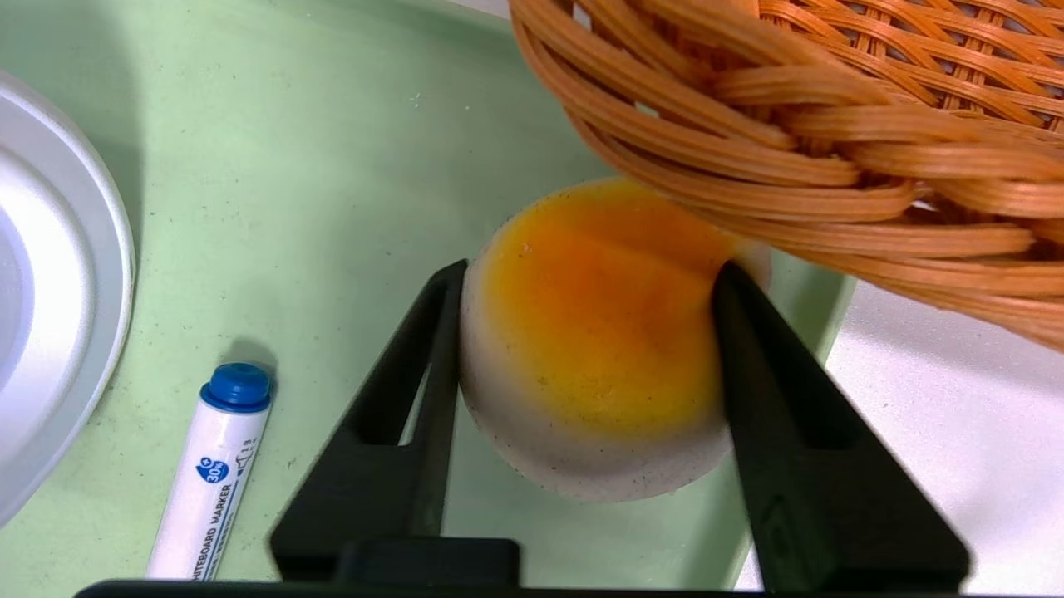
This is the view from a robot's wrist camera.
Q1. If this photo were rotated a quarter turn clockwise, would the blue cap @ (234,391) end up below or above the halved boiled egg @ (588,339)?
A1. Above

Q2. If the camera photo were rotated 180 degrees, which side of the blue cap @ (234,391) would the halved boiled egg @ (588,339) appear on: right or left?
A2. Left

